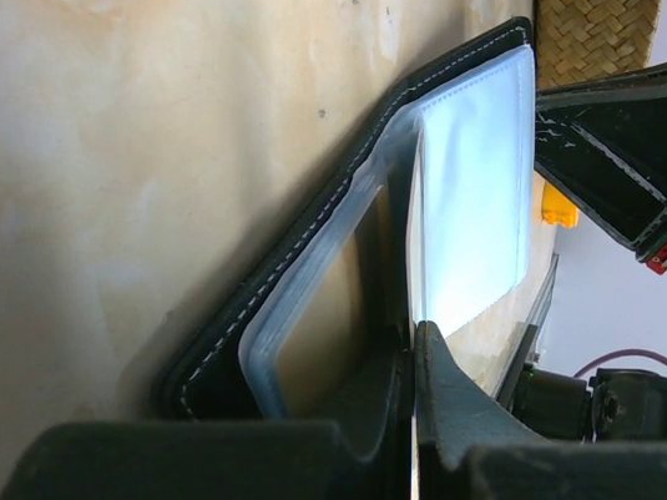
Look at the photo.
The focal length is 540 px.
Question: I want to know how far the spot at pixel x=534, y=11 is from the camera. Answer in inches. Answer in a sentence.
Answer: From where the picture was taken, the spot at pixel x=534, y=11 is about 11.1 in away.

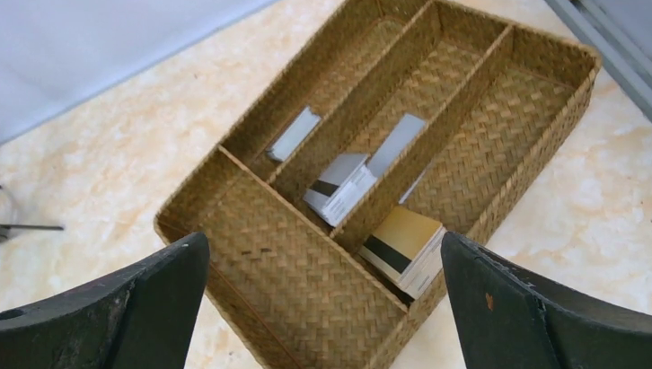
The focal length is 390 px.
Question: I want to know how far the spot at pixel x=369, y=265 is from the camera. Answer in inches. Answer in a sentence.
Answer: From where the picture was taken, the spot at pixel x=369, y=265 is about 13.2 in away.

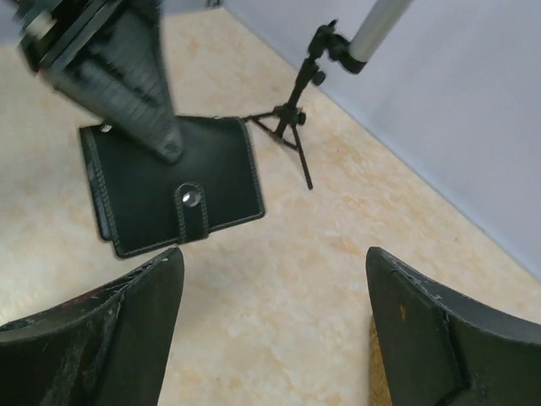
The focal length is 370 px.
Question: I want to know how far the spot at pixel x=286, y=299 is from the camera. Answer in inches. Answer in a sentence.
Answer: From where the picture was taken, the spot at pixel x=286, y=299 is about 17.9 in away.

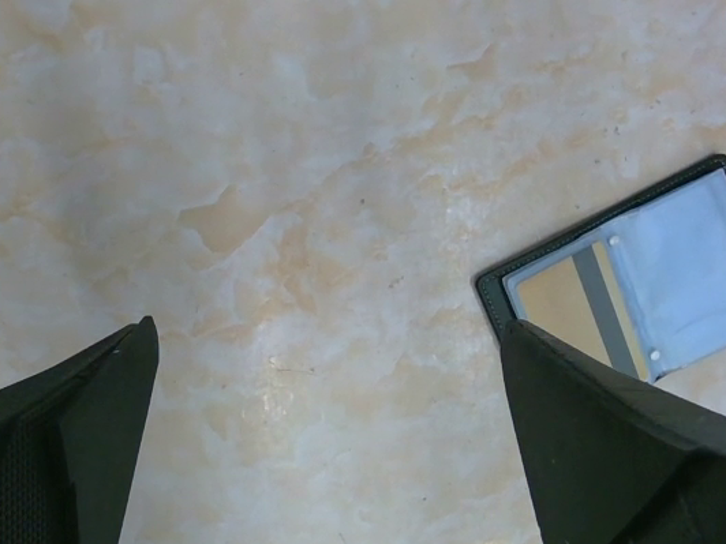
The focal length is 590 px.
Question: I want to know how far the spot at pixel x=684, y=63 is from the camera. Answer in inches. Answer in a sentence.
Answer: From where the picture was taken, the spot at pixel x=684, y=63 is about 12.7 in away.

